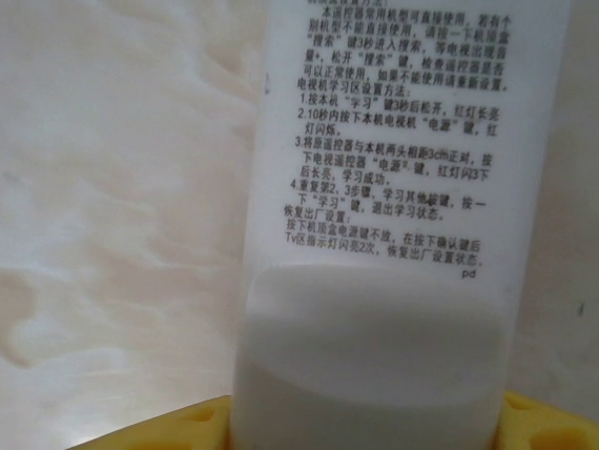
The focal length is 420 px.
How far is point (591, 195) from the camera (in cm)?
11.6
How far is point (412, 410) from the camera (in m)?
0.065
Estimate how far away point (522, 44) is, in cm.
6.1
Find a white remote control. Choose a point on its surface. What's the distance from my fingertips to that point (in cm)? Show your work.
Where the fingertips would meet: pixel (339, 413), depth ≈ 9.3 cm
White remote control: pixel (390, 263), depth ≈ 6.5 cm
Forward = object depth − fingertip depth = 6.5 − 9.3 = -2.8 cm
Right of the fingertips ≈ 0.8 cm
Down from the fingertips ≈ -3.4 cm
Total distance = √(forward² + right² + down²) = √((-2.8)² + 0.8² + (-3.4)²) = 4.5 cm
